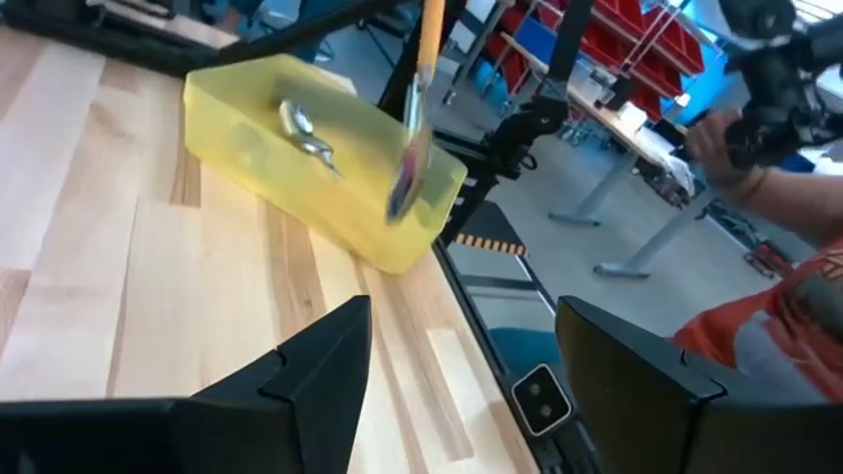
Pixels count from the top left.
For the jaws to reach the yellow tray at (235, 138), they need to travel 7 inches to the left, 1 inch up and 11 inches forward.
